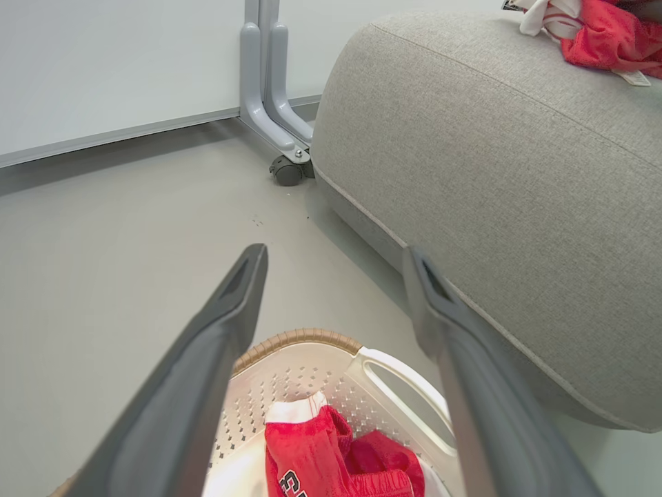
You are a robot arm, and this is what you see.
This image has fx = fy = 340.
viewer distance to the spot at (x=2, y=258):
44 cm
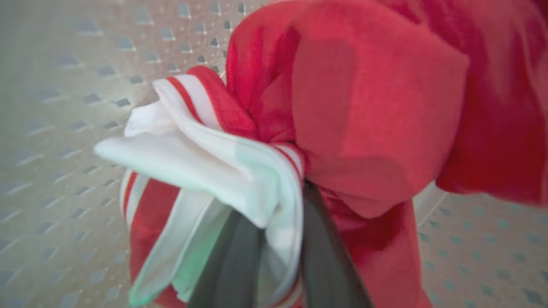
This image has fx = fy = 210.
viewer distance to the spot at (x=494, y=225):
14 cm
